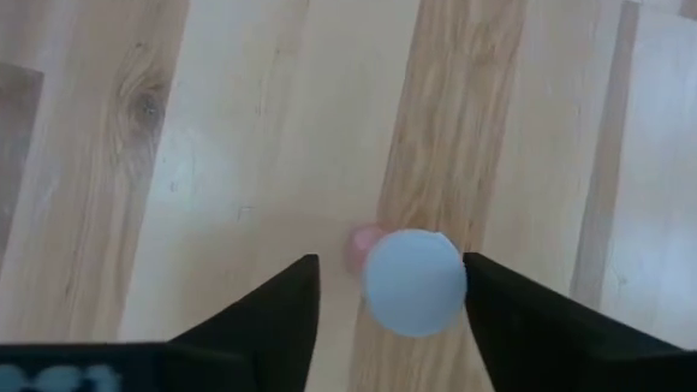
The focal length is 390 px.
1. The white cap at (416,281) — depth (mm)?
105 millimeters, roughly.
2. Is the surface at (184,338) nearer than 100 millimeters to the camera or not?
Yes.
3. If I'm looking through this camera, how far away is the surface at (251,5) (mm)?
The surface at (251,5) sits about 161 millimeters away.
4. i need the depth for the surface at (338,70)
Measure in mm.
Approximately 164 millimeters.
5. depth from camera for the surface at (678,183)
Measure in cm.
Around 18.0 centimeters.
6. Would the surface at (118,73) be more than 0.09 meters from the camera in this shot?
Yes.
